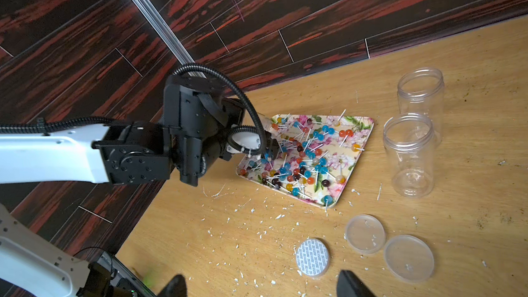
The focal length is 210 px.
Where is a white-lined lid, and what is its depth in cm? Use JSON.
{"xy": [312, 258], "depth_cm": 33.4}
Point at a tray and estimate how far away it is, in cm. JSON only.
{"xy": [363, 131], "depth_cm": 43.5}
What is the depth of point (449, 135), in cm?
34.3
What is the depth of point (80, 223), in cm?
66.3
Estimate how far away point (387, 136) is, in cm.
28.1
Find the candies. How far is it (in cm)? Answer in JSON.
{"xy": [304, 161], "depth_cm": 47.1}
